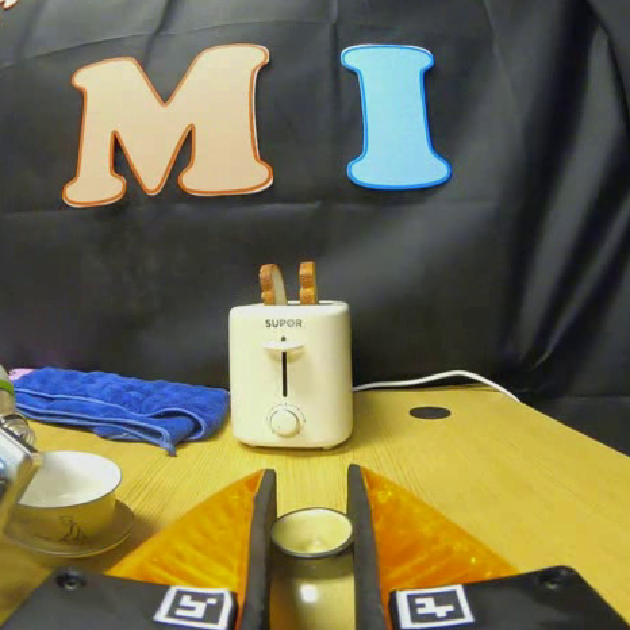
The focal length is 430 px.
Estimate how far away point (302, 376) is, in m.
0.457
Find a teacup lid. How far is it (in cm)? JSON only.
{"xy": [311, 533], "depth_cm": 11.2}
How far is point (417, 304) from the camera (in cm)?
71.2
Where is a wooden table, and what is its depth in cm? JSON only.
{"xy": [600, 518], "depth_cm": 23.5}
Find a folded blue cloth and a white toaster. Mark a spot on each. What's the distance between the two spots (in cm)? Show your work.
Folded blue cloth: at (119, 404), depth ≈ 52.4 cm
White toaster: at (289, 373), depth ≈ 45.7 cm
Offset in the image plane ≈ 25.1 cm
Depth offset = 52.4 − 45.7 = 6.7 cm
Total distance = √(offset in the image plane² + depth offset²) = √(25.1² + 6.7²) = 26.0 cm
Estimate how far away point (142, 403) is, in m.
0.541
